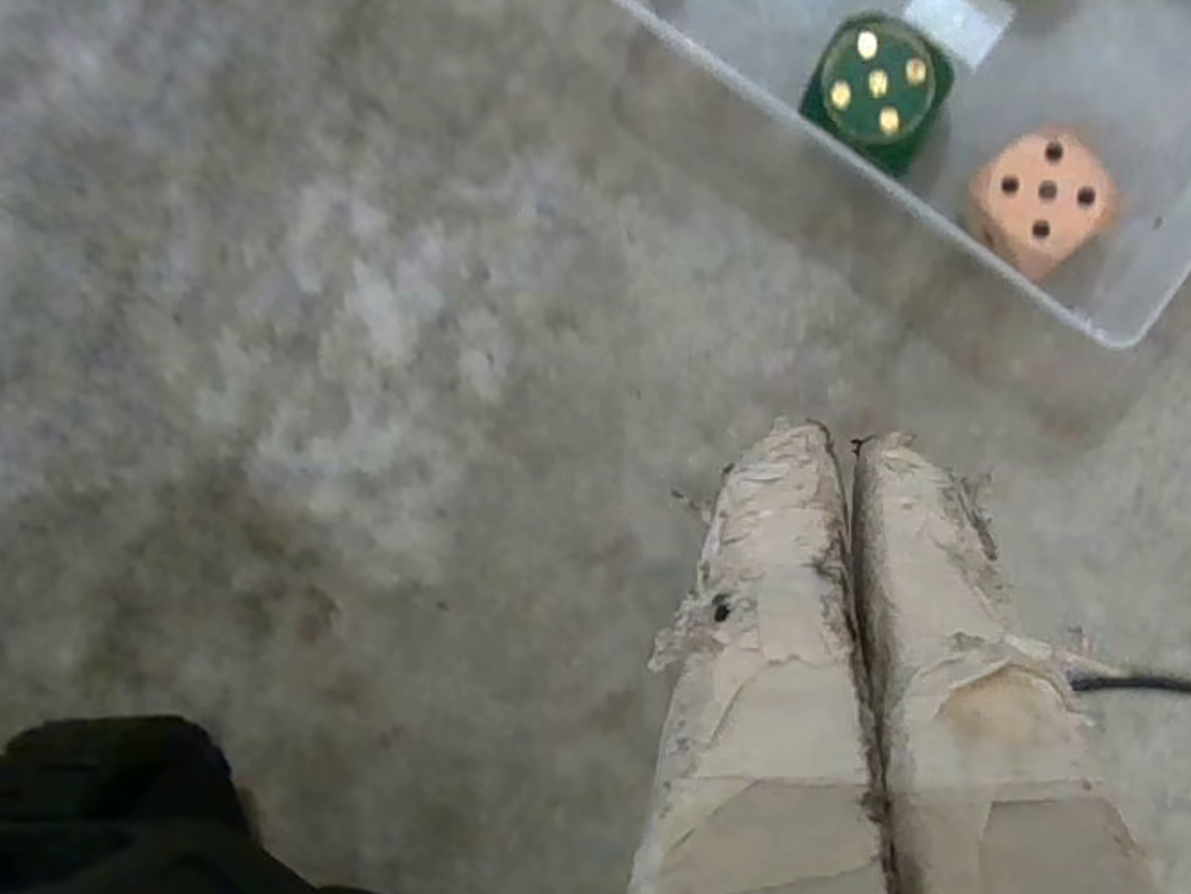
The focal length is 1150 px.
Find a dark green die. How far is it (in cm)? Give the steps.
Location: (878, 86)
Endpoints: (843, 141), (917, 30)
Size in the image = sqrt((917 - 843)^2 + (141 - 30)^2) = 133 px
Real size: about 5.1 cm
Depth = focal length * real size / size in the image = 1150 * 5.1 / 133 = 44.1 cm
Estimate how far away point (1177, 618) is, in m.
0.519
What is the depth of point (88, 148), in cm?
53.0
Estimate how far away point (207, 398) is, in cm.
54.0
